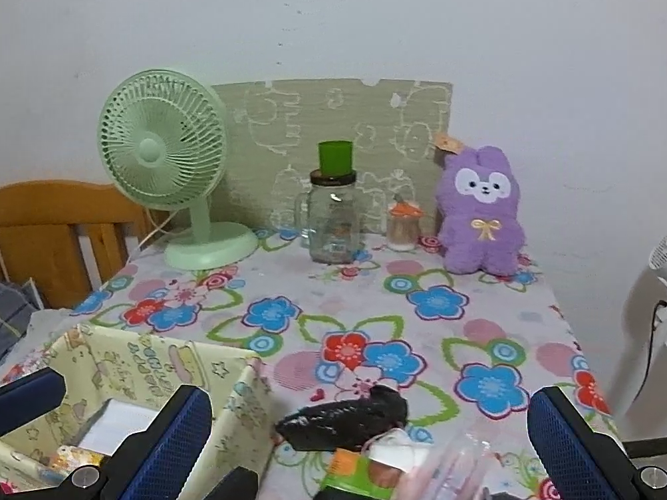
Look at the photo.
Suppose two grippers wait at opposite side edges of the image. Which one, right or left, has the shorter reach to the green desk fan?
(A) right (B) left
Answer:
B
To bring the green desk fan horizontally closer to the bunny, is moving it rightward in the image the wrong way?
(A) yes (B) no
Answer:
B
The bunny sits toward which compass direction, east or west, if this photo was taken with the camera level and looking south?
(A) west (B) east
Answer:
A
To move the cloth located at column 473, row 344 toward the frame edge it is already nearest, should the wrist yaw left or right?
(A) right (B) left
Answer:
B
